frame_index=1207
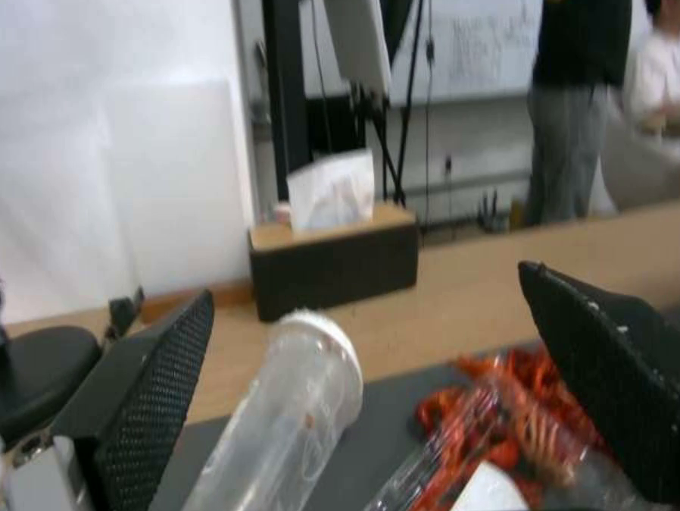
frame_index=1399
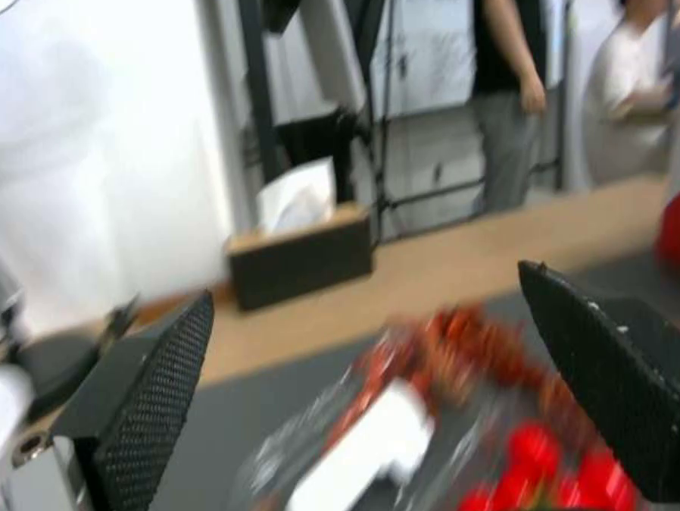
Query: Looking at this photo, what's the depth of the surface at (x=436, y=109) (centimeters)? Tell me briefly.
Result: 286.4 cm.
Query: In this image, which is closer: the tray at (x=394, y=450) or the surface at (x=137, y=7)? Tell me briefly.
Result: The tray at (x=394, y=450), I think.
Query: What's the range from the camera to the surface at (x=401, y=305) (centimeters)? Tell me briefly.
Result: 50.7 cm or so.
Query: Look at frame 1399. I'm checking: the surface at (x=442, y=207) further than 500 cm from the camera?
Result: No.
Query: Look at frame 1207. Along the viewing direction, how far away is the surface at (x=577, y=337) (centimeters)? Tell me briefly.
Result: About 9.4 cm from the camera.
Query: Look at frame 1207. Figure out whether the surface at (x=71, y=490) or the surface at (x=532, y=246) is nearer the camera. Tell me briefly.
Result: The surface at (x=71, y=490).
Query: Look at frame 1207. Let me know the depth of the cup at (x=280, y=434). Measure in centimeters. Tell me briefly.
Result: I'd estimate 23.9 cm.
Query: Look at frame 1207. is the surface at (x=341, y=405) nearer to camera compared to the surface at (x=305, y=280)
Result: Yes.
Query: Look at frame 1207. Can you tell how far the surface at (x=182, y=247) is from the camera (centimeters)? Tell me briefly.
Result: About 50.2 cm.
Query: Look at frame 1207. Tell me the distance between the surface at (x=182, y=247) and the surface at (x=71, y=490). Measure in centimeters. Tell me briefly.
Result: Straight line: 47.1 cm.
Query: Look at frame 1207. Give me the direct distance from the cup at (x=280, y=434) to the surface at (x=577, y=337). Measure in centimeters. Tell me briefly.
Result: It comes to 18.9 cm.
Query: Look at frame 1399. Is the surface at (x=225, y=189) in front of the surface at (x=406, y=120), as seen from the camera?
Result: Yes.
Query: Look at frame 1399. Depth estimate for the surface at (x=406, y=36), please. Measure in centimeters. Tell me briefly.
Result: Estimated at 252.7 cm.
